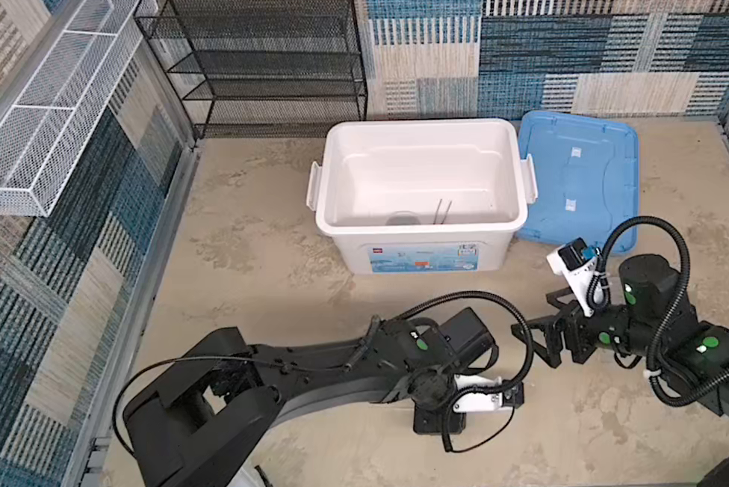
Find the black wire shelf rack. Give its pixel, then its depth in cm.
(240, 48), 111.7 cm
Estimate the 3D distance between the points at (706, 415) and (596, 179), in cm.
46.4
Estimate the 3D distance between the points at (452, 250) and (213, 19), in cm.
62.5
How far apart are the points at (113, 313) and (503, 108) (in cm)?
85.1
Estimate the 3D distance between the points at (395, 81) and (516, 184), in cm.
41.7
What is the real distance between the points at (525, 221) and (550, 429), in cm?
30.6
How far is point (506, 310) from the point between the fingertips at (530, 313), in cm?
10.5
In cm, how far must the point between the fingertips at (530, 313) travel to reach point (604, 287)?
13.0
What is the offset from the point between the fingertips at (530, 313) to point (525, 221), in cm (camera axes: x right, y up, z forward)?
0.2, 12.5, 6.1
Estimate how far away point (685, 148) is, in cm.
120.9
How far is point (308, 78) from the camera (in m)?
1.177
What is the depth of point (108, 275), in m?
0.958
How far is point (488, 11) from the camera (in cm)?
108.1
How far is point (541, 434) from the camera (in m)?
0.833
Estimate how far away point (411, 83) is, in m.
1.201
